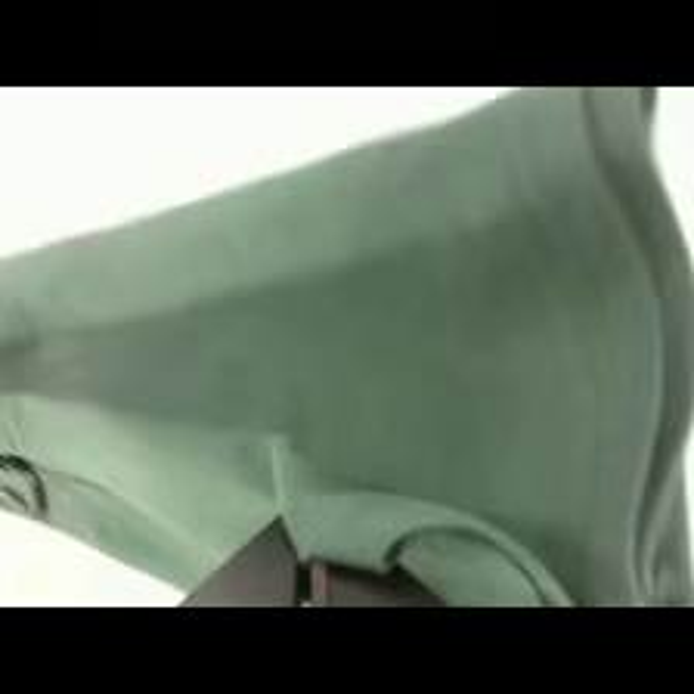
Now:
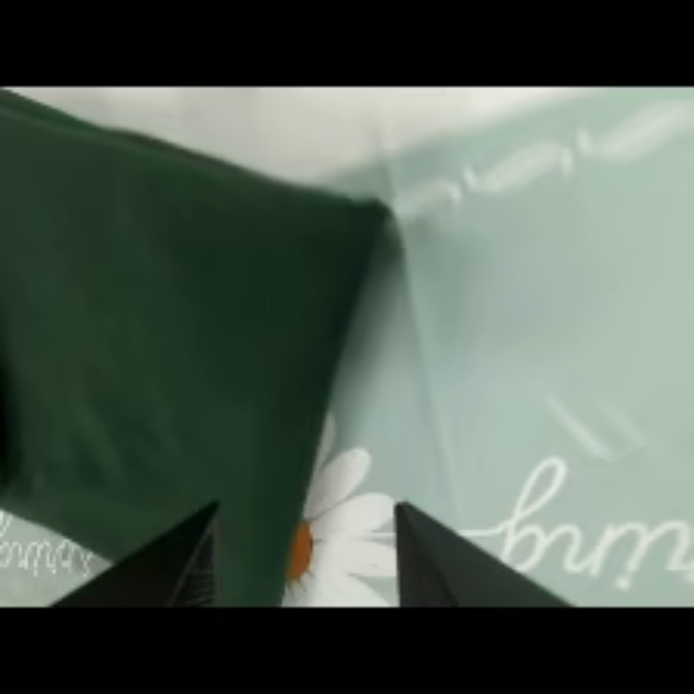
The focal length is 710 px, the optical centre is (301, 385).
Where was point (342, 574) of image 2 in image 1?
out of view
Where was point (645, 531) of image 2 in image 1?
out of view
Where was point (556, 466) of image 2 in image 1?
out of view
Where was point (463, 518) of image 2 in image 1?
out of view
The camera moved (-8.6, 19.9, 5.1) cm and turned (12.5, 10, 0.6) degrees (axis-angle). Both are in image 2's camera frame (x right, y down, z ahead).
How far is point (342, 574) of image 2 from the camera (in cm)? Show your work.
In image 1: out of view, so can't triangulate
Depth ≈ 29.0 cm
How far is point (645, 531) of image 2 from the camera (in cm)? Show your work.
In image 1: out of view, so can't triangulate
Depth ≈ 21.3 cm
